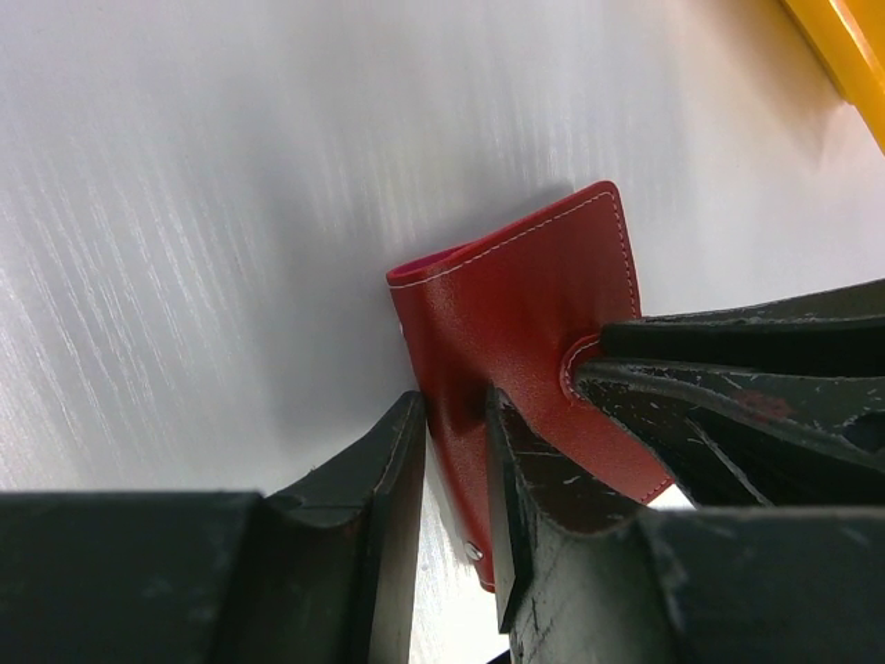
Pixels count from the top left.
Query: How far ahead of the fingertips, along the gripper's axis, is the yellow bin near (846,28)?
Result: About 10.1 centimetres
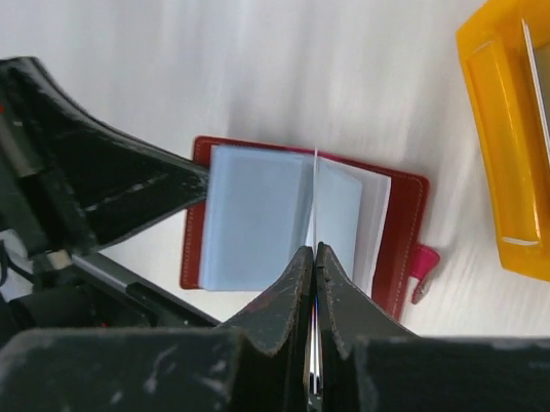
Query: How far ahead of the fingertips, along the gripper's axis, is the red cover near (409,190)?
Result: About 7.5 centimetres
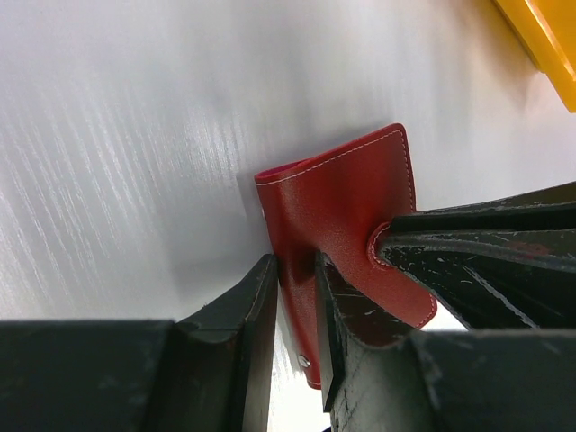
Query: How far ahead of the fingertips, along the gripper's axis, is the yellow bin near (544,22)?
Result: About 10.3 centimetres
